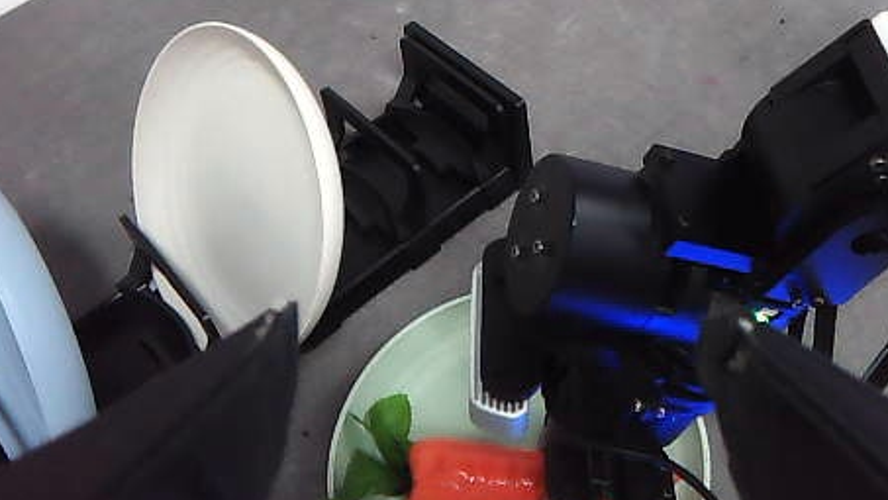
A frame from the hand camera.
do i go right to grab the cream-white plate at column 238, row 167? No.
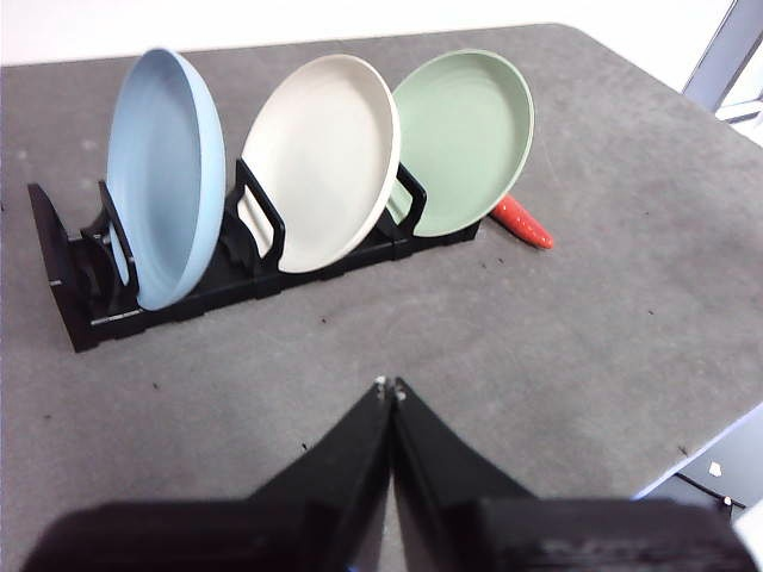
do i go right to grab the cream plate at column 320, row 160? No.
